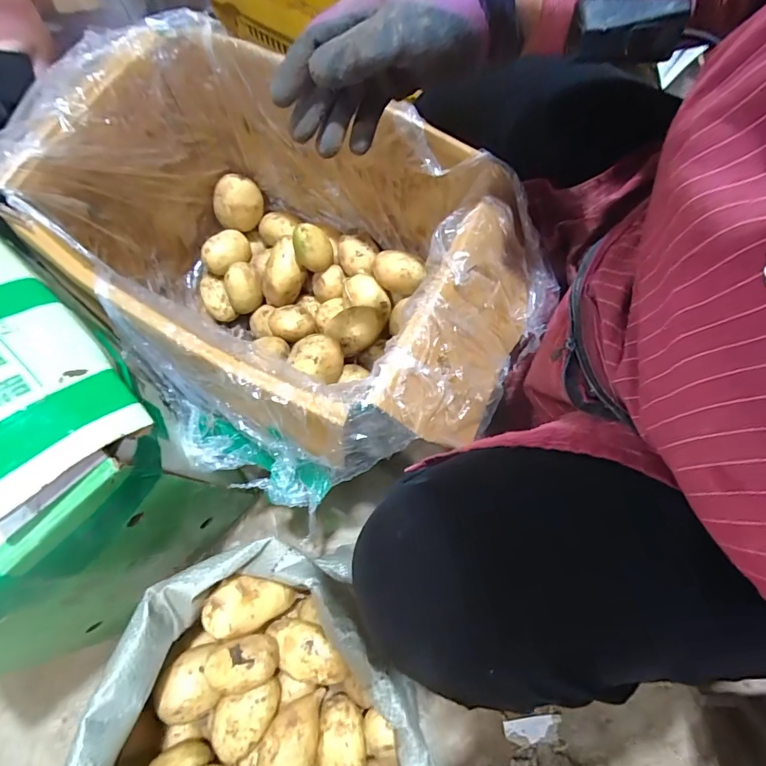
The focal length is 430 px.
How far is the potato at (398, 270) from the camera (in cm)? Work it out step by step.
Endpoints: (372, 272), (425, 272)
True size ≈ 7.6 cm
Apparent size = 425 - 372 = 53 px
Depth = focal length * true size / apparent size = 430 * 7.6 / 53 = 61.7 cm
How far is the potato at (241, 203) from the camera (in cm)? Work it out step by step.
Endpoints: (239, 174), (239, 231)
True size ≈ 9.6 cm
Apparent size = 231 - 174 = 57 px
Depth = focal length * true size / apparent size = 430 * 9.6 / 57 = 72.4 cm
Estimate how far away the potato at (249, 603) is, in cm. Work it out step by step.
Endpoints: (211, 636), (288, 586)
True size ≈ 9.1 cm
Apparent size = sqrt((288 - 211)^2 + (636 - 586)^2) = 92 px
Depth = focal length * true size / apparent size = 430 * 9.1 / 92 = 42.5 cm
